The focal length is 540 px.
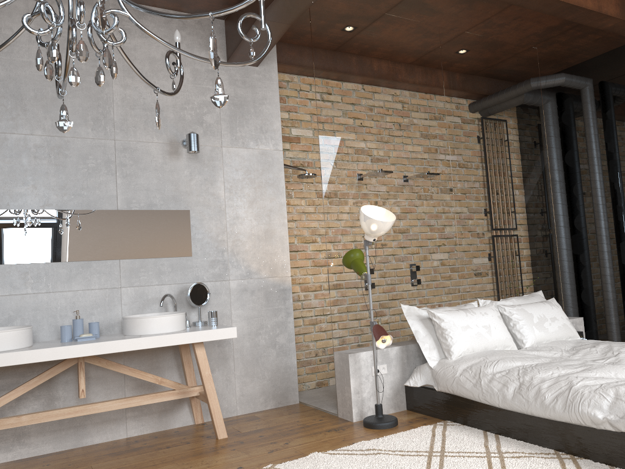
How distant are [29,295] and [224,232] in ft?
4.97

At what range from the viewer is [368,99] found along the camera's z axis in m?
4.62

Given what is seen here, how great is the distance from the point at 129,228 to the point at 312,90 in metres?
2.48

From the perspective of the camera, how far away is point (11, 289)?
3713mm

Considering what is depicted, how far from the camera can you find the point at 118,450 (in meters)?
3.67

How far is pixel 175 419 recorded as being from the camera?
13.7ft

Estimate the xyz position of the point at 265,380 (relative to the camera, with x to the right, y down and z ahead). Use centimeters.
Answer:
(-39, 123, 457)

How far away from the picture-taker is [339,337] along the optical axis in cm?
423

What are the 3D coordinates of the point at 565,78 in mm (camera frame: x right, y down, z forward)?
(2714, -1673, 5807)

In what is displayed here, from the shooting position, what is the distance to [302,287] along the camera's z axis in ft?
17.4

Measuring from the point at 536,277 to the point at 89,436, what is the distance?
4.28 m

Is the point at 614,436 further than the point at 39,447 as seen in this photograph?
No

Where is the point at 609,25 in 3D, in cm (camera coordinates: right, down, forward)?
(266, -187, 485)

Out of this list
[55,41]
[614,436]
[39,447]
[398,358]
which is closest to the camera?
[55,41]

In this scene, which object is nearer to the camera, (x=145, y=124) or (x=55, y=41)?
(x=55, y=41)

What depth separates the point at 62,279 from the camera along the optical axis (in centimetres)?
388

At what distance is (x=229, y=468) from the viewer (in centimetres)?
318

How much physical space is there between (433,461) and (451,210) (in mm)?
2504

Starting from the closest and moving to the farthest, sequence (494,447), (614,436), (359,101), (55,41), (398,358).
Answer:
(55,41)
(614,436)
(494,447)
(398,358)
(359,101)

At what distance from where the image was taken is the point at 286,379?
15.3ft

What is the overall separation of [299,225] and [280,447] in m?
2.37

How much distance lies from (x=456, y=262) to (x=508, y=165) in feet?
4.05

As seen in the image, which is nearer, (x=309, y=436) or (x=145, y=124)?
(x=309, y=436)
